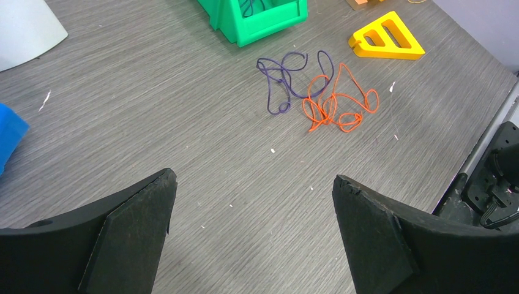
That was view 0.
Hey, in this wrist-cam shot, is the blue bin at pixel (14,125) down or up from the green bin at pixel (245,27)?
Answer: Down
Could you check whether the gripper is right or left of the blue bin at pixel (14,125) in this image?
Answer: Right
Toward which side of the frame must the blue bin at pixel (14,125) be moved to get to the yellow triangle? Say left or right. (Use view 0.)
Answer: Right
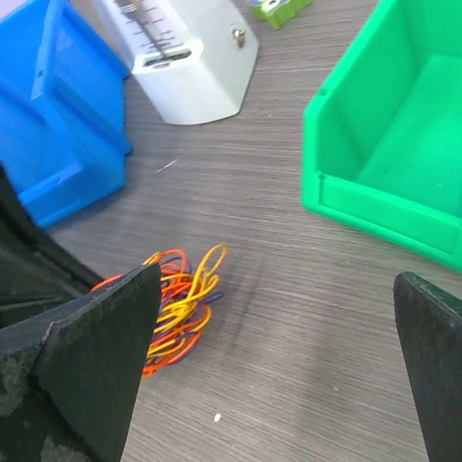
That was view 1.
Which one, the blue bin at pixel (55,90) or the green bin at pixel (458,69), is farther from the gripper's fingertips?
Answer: The blue bin
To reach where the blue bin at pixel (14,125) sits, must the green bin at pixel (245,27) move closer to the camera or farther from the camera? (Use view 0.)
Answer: Closer
